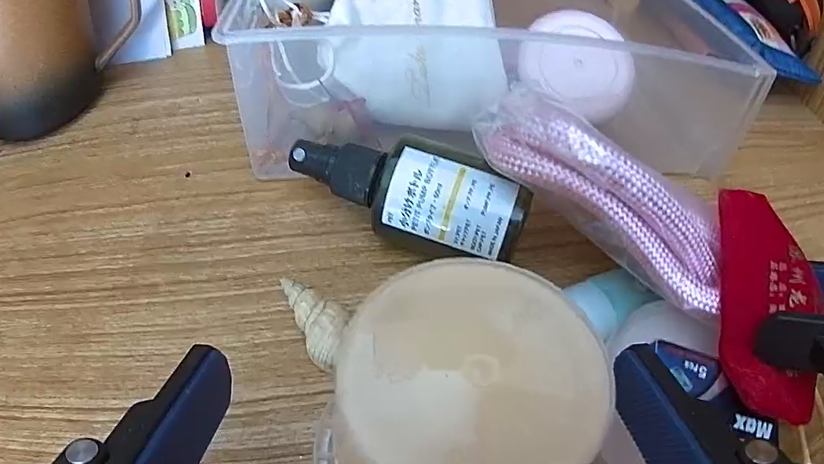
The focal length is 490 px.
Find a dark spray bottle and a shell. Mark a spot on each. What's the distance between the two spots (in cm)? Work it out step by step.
Dark spray bottle: pixel (445, 209), depth ~ 16.5 cm
Shell: pixel (317, 320), depth ~ 14.8 cm
Difference in the image plane ~ 5.4 cm
Depth difference = 16.5 - 14.8 = 1.7 cm
Straight-line distance = sqrt(difference in the image plane**2 + depth difference**2) = sqrt(5.4**2 + 1.7**2) = 5.7 cm
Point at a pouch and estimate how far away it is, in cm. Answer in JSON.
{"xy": [760, 288], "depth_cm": 12.6}
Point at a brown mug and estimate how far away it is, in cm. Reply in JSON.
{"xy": [22, 44], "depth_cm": 17.4}
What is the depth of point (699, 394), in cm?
11.4
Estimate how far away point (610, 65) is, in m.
0.185
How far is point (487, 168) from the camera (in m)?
0.167
